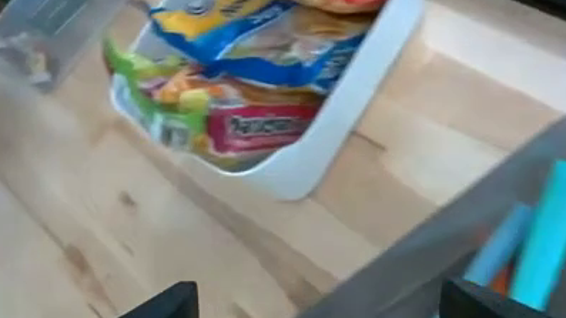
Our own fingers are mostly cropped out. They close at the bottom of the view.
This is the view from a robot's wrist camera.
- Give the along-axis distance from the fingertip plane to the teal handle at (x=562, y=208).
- 11.1 cm.
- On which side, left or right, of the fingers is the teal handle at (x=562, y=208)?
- Right.
